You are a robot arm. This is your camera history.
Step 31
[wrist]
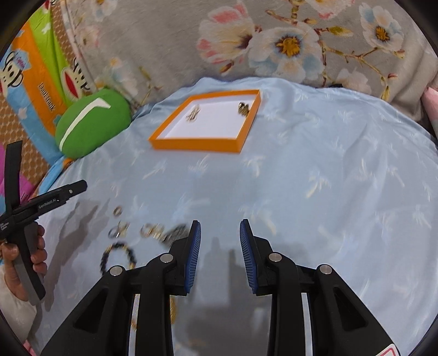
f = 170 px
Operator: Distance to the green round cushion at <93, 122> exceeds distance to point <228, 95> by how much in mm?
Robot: 66 mm
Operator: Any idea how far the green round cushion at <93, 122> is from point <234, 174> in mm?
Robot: 589 mm
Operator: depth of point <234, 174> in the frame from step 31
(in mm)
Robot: 245 mm
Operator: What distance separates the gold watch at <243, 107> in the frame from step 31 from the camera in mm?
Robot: 362 mm
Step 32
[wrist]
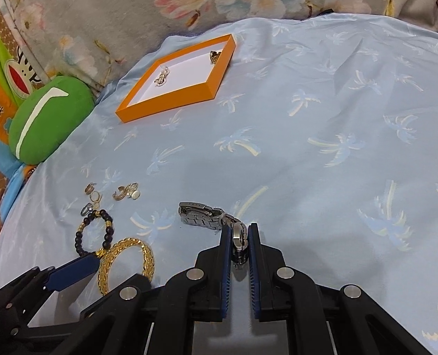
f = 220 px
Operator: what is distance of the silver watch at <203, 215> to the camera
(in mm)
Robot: 155 mm
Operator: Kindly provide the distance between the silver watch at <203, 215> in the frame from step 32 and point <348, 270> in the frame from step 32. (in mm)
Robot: 104 mm
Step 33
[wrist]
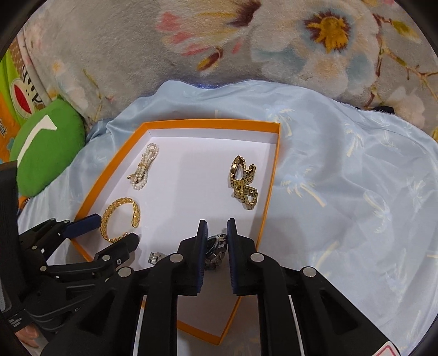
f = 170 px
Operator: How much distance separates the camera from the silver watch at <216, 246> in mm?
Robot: 121 mm
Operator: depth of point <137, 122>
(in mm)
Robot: 270 mm
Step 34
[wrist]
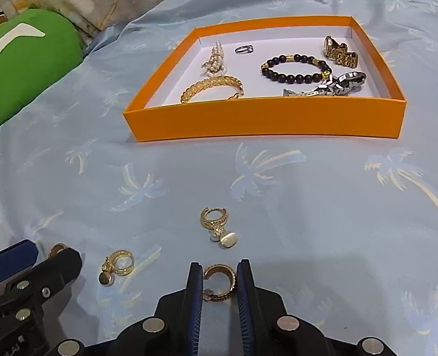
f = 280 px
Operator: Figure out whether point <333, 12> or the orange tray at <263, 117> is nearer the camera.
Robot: The orange tray at <263, 117>
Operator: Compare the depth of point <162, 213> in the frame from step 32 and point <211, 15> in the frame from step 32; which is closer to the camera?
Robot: Point <162, 213> in the frame from step 32
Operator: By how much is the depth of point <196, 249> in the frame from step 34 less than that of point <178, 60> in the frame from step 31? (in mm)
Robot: 282 mm
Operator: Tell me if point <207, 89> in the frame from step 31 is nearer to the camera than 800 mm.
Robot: Yes
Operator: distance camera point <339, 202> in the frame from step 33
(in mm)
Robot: 135 mm
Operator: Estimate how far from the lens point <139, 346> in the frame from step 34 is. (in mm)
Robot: 65 mm
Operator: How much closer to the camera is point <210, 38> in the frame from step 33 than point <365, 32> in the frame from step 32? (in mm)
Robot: 80 mm
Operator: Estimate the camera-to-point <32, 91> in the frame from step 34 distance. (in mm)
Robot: 449 mm
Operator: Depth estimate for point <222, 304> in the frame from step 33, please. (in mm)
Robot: 108 mm
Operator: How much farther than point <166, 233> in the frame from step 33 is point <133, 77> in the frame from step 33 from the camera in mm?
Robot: 105 mm
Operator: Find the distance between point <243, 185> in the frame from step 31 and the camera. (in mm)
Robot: 226 mm
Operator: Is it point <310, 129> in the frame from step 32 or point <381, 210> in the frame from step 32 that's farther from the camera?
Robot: Point <310, 129> in the frame from step 32
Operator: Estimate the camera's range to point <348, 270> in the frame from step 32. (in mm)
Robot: 99 mm
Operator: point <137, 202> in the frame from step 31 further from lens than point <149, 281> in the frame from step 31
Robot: Yes
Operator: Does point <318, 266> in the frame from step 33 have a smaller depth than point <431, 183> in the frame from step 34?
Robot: Yes
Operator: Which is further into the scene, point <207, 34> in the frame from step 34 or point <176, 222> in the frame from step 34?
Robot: Point <207, 34> in the frame from step 34
